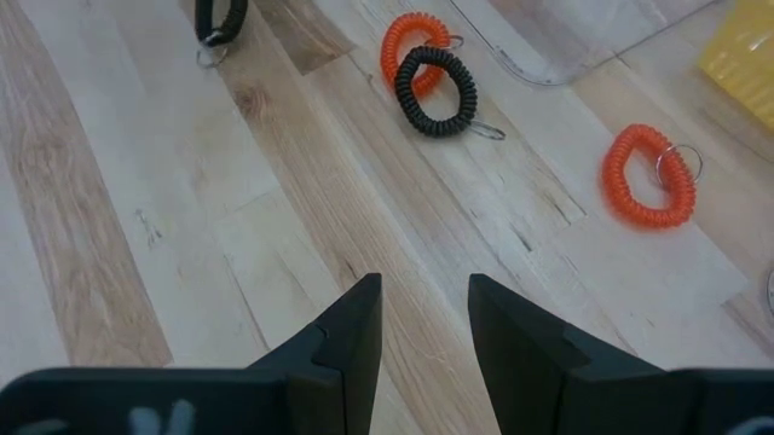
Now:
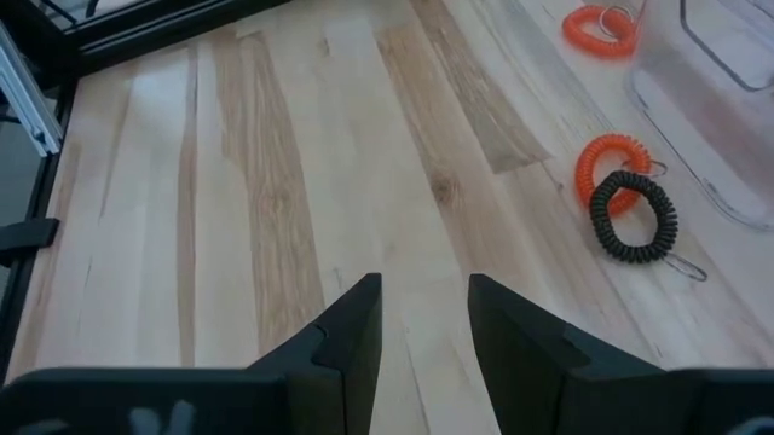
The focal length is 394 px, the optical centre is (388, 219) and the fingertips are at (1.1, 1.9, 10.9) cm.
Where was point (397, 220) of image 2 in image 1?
[202, 143]
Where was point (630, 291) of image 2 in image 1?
[443, 164]
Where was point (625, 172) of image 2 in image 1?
[424, 47]
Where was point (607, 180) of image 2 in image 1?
[408, 58]
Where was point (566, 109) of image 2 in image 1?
out of view
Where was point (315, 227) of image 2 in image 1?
[103, 172]
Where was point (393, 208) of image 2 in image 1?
[195, 131]
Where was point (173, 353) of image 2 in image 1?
out of view
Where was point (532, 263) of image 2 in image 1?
[350, 157]
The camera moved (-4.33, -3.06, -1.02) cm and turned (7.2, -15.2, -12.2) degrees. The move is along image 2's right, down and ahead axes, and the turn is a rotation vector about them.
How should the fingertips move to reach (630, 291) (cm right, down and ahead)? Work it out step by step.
Same point in image 1: (443, 164)
Lens distortion: small
With the camera's turn undone = (443, 164) rotated by (-7.2, 15.2, 12.2) degrees = (561, 237)
Parallax in x = 561 - 630 = -69 px
Pixels from centre = 561 - 388 = 173 px
Depth = (focal length · move right - pixels from centre · move ahead) / parallax = (394 · (-4.33) - 173 · (-1.02)) / (-69) = (-1706.02 - (-176.46)) / (-69) = -1529.56 / (-69) = 22.2 cm
Right of the camera ≈ 13.8 cm
Down from the camera ≈ 4.1 cm
Offset = (right, down, depth) - fingertips = (13.8, 4.1, 22.2) - (1.1, 1.9, 10.9) = (12.7, 2.2, 11.3) cm
Between the fingers? no
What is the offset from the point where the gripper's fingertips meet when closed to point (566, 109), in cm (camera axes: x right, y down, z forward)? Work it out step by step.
Same point in image 1: out of view, so can't triangulate
Depth ≈ 28.2 cm
Right of the camera ≈ 12.9 cm
Down from the camera ≈ -8.0 cm
Offset = (right, down, depth) - fingertips = (12.9, -8.0, 28.2) - (1.1, 1.9, 10.9) = (11.8, -9.9, 17.3) cm
Between the fingers? no
